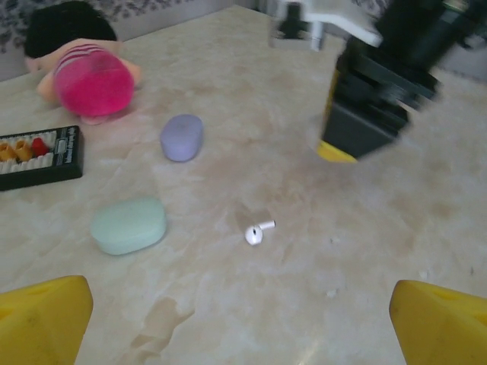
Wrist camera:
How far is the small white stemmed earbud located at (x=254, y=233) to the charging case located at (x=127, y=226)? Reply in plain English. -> The actual distance between the small white stemmed earbud located at (x=254, y=233) and the charging case located at (x=127, y=226) is close to 10.3 cm.
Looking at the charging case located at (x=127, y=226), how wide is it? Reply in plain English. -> The span of the charging case located at (x=127, y=226) from edge to edge is 5.7 cm.
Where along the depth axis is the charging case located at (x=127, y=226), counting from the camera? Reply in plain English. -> Relative to the camera, the charging case located at (x=127, y=226) sits at a depth of 23.7 cm.
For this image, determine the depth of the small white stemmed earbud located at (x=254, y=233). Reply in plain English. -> The photo places the small white stemmed earbud located at (x=254, y=233) at a depth of 25.3 cm.
